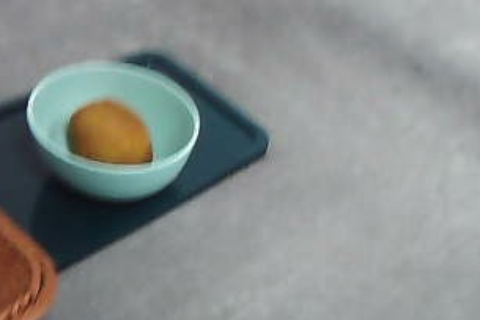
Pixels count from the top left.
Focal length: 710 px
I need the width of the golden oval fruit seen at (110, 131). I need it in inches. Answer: The golden oval fruit seen at (110, 131): about 2.3 inches.
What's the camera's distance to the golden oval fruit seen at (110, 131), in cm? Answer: The camera is 53.1 centimetres from the golden oval fruit seen at (110, 131).
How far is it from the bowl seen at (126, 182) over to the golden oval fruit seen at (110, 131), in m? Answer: Roughly 0.043 metres.
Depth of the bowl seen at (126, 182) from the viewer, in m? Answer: 0.519 metres from the camera.
